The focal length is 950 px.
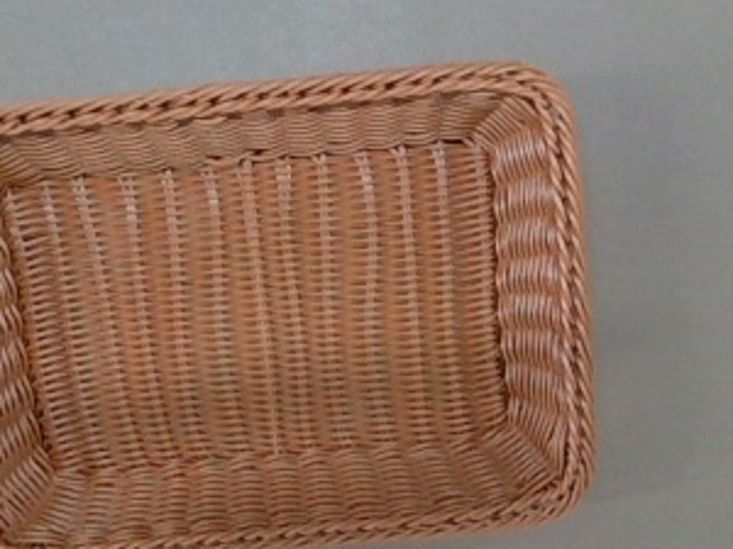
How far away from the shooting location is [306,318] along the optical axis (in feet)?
1.770

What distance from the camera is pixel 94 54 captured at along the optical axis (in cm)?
51.7

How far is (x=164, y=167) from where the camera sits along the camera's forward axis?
0.524 m

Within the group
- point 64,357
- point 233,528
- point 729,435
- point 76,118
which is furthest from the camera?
point 729,435

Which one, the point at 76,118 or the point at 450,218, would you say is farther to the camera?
the point at 450,218

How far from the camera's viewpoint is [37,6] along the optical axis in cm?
51.1

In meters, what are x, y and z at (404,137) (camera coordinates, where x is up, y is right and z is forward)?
(0.074, 0.020, 0.524)

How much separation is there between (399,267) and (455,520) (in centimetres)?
14.4

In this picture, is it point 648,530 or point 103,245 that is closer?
point 103,245

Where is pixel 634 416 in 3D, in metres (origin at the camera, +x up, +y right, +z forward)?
(-0.084, 0.158, 0.562)

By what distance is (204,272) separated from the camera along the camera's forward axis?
532mm

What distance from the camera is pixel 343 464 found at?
541 mm

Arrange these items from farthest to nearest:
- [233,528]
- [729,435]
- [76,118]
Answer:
[729,435] > [233,528] > [76,118]

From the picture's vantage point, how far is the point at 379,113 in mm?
500

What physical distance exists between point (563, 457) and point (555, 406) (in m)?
0.027

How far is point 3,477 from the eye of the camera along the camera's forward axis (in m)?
0.503

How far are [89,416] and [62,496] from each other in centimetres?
4.8

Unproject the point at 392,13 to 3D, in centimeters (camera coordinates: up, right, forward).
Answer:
(14.1, 1.4, 52.3)

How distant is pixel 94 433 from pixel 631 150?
0.347 meters

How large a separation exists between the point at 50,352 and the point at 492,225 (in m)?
0.261

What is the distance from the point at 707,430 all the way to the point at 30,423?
39.6 cm

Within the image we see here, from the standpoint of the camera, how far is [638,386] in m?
0.560
